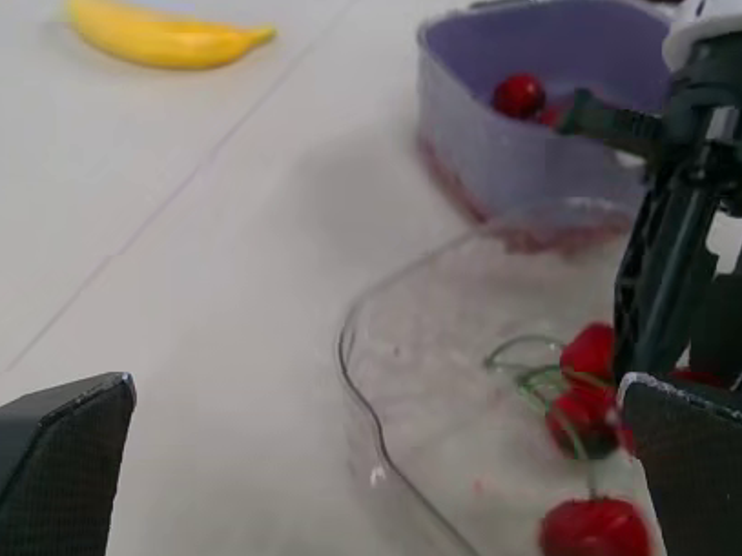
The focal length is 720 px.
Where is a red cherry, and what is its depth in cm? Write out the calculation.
Pixel: (593, 542)
Opposite edges: (542, 553), (651, 553)
Apparent size = 651 − 542 = 109 px
Physical size ≈ 3.7 cm
Depth = focal length × physical size ÷ apparent size = 720 × 3.7 ÷ 109 = 24.4 cm
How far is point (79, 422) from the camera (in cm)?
8.0
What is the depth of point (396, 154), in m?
0.454
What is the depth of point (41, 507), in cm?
6.9
